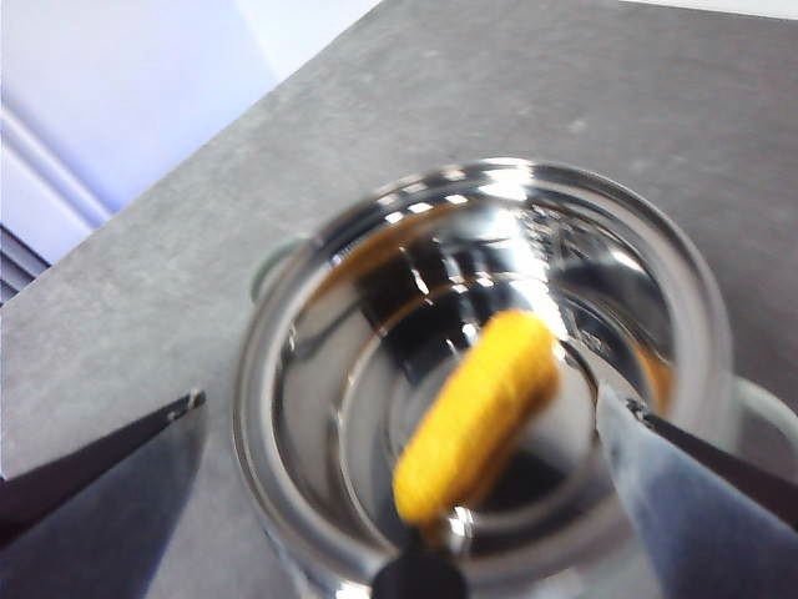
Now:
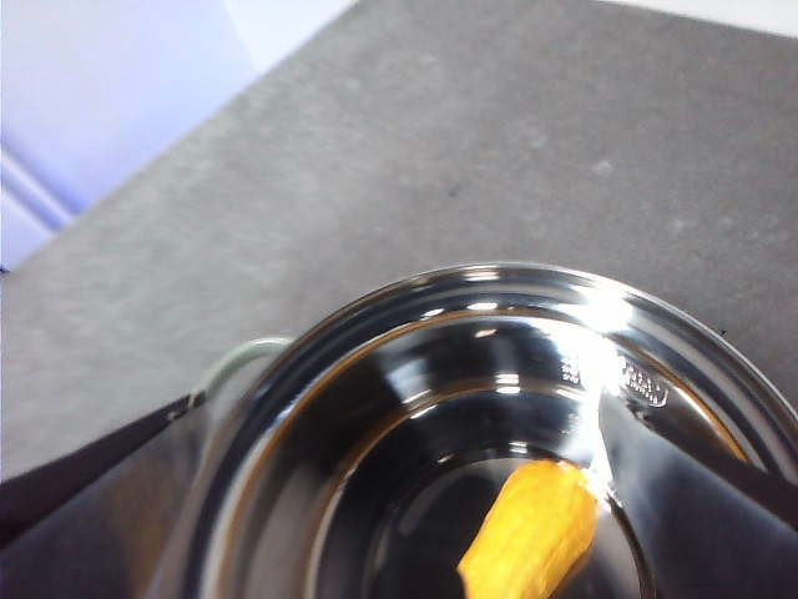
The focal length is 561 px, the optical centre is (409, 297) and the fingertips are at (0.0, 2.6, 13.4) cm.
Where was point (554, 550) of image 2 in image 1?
[521, 366]
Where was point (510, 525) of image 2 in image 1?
[488, 350]
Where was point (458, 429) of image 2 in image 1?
[454, 311]
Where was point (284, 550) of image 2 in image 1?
[330, 382]
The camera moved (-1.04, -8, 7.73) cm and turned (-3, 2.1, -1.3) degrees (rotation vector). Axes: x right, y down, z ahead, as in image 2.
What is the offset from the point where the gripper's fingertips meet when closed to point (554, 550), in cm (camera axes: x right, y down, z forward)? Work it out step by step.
In image 1: (521, 366)
Lens distortion: small
With the camera's turn undone = (521, 366) rotated by (3, -2.1, 1.3) degrees = (498, 338)
Disparity in y = 338 - 550 = -212 px
Pixels from centre = 338 - 297 = 41 px
Depth = (focal length × move down - pixels from centre × move ahead) / disparity = (561 × (-8) - 41 × 7.73) / (-212) = (-4488 - 316.93) / (-212) = -4804.93 / (-212) = 22.7 cm
Right of the camera = (x - centre x) × depth / focal length = (554 - 409) × 22.7 / 561 = 5.9 cm
Down from the camera = (y - centre y) × depth / focal length = (550 - 297) × 22.7 / 561 = 10.2 cm
From the fingertips = (right, down, depth) - fingertips = (5.9, 10.2, 22.7) - (0.0, 2.6, 13.4) = (5.9, 7.6, 9.3) cm
Is that point where the fingertips would close? no
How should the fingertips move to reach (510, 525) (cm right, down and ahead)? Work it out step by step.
In image 1: (488, 350)
Lens distortion: small
With the camera's turn undone = (488, 350) rotated by (3, -2.1, 1.3) degrees = (466, 322)
Disparity in y = 322 - 525 = -203 px
Pixels from centre = 322 - 297 = 25 px
Depth = (focal length × move down - pixels from centre × move ahead) / disparity = (561 × (-8) - 25 × 7.73) / (-203) = (-4488 - 193.25) / (-203) = -4681.25 / (-203) = 23.1 cm
Right of the camera = (x - centre x) × depth / focal length = (510 - 409) × 23.1 / 561 = 4.2 cm
Down from the camera = (y - centre y) × depth / focal length = (525 - 297) × 23.1 / 561 = 9.4 cm
From the fingertips = (right, down, depth) - fingertips = (4.2, 9.4, 23.1) - (0.0, 2.6, 13.4) = (4.2, 6.8, 9.7) cm
Is that point where the fingertips would close? no
